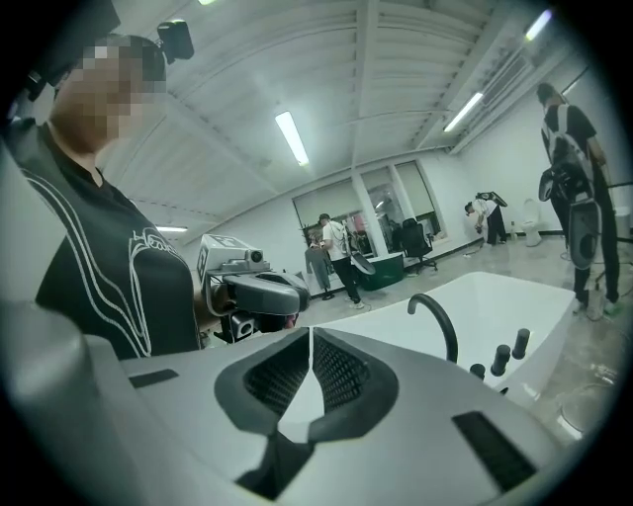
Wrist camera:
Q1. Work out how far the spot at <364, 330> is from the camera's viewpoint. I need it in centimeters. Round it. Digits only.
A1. 86

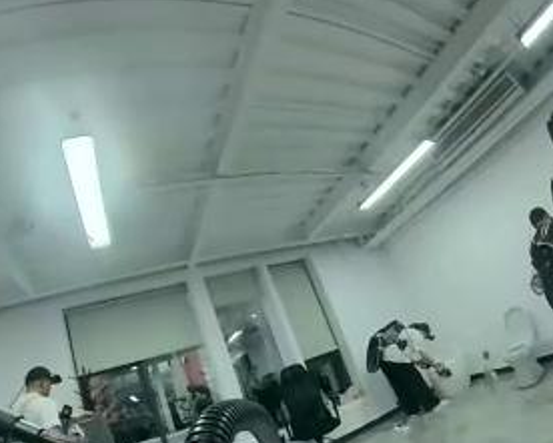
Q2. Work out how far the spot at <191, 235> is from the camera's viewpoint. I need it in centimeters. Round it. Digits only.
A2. 328

